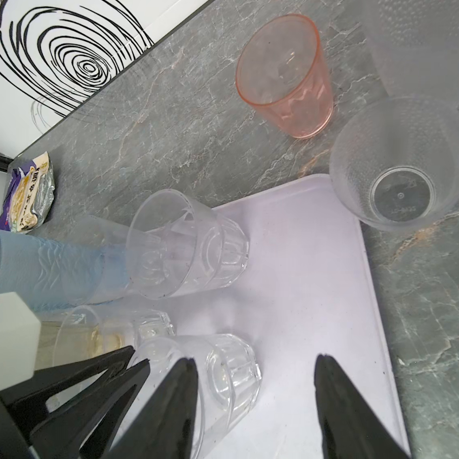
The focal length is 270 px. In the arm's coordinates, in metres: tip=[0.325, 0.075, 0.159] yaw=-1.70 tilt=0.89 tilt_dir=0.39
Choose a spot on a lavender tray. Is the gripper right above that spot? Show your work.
Lavender tray: pixel (314, 268)
Spot straight below the gripper: (352, 329)
Offset right in the picture ~ -0.028 m
Offset up in the picture ~ 0.047 m
Picture right, in the arm's axes = (cos(yaw), sin(yaw)) = (cos(-1.70), sin(-1.70)) = (-0.129, -0.992)
Picture up, in the arm's axes = (-sin(yaw), cos(yaw)) = (0.992, -0.129)
Move = offset right * picture right + offset up * picture up = -0.028 * (-0.129, -0.992) + 0.047 * (0.992, -0.129) = (0.050, 0.022) m
Target = tip + move = (0.325, 0.075) + (0.050, 0.022) = (0.375, 0.097) m
Length of the move = sqrt(0.050**2 + 0.022**2) = 0.055 m
Lined up (within 0.02 m)? 0.055 >= 0.02, so no
